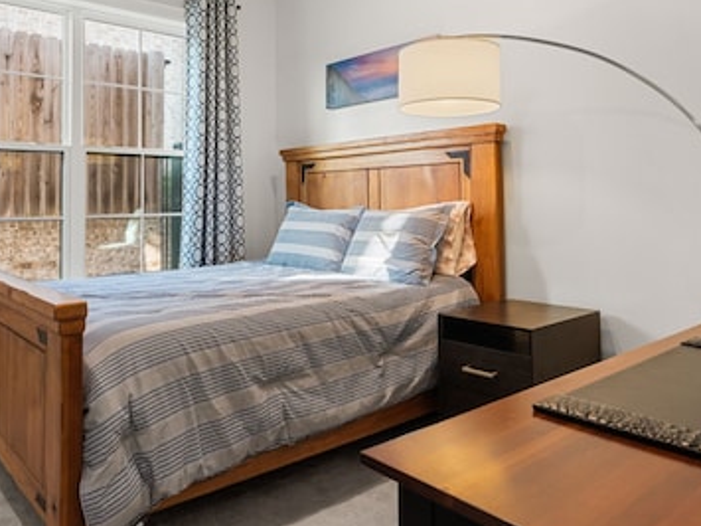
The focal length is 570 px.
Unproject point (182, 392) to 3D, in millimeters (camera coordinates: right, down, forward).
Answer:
(-496, 374, 1653)

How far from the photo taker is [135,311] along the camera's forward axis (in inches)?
75.6

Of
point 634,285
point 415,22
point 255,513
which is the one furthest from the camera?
point 415,22

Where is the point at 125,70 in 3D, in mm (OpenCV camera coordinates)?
(-1422, -1213, 3343)

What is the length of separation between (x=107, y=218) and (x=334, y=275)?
1.53 meters

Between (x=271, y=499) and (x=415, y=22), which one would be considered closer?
(x=271, y=499)

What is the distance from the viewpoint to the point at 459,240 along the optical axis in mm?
2882

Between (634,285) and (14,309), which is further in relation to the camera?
(634,285)

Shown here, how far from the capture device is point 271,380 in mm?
1927

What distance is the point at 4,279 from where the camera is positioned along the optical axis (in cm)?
179

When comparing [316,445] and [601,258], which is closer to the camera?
[316,445]

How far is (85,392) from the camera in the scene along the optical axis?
150 cm

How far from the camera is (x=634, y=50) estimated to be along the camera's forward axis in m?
2.44

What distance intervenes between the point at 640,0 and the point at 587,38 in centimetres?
23

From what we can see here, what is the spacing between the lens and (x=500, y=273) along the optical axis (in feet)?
9.44

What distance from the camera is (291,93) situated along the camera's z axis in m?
3.94

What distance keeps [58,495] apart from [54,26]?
2.70 meters

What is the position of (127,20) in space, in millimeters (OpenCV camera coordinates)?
(-1393, -1507, 3279)

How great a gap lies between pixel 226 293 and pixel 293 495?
0.80 meters

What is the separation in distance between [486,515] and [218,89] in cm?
332

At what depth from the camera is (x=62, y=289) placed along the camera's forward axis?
2.44 m

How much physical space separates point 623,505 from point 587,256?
2.06 metres

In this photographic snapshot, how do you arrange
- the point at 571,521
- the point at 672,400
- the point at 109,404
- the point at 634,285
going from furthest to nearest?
the point at 634,285
the point at 109,404
the point at 672,400
the point at 571,521
